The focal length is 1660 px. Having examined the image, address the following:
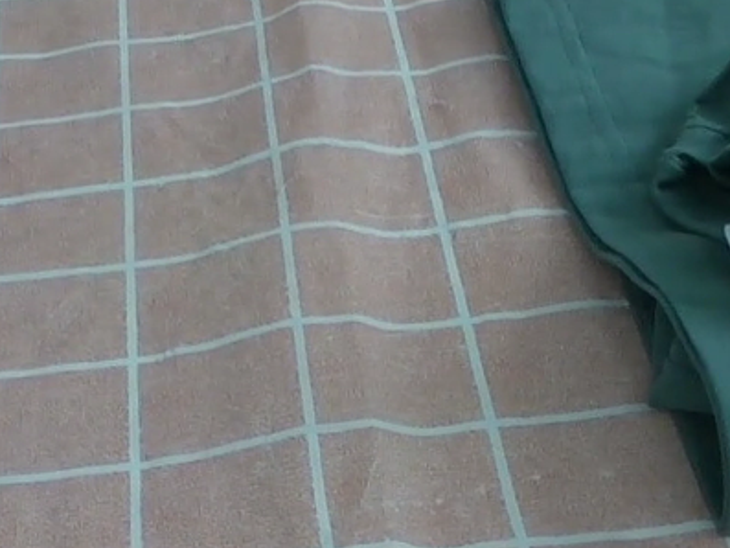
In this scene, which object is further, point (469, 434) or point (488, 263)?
point (488, 263)

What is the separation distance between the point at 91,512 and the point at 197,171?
0.458ft

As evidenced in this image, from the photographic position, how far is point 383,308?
0.468 meters

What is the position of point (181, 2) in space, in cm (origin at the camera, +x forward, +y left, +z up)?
(59.4, 6.6, 9.8)

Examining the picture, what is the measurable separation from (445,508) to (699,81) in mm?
185

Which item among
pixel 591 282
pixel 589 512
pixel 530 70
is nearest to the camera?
pixel 589 512

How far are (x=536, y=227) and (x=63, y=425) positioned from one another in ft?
0.491

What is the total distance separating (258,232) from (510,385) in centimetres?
9.3

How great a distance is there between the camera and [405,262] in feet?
1.590

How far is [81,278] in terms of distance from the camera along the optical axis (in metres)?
0.484

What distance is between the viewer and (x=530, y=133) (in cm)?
52.4

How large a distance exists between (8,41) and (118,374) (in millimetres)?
180

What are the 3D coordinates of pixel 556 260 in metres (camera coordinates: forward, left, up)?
(0.481, -0.054, 0.004)

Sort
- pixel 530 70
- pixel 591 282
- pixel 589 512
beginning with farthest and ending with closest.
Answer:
pixel 530 70
pixel 591 282
pixel 589 512

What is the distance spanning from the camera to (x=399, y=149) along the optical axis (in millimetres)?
524

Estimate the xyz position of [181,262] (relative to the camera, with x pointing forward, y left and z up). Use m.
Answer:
(0.488, 0.054, 0.004)

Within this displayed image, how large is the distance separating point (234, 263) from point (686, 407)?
137 millimetres

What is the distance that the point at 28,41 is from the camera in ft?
1.908

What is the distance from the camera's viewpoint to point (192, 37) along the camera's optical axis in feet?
1.889

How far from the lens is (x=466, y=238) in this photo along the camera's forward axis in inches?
19.32

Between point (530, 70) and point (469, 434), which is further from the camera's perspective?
point (530, 70)

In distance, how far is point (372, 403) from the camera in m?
0.436

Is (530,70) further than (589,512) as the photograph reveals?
Yes
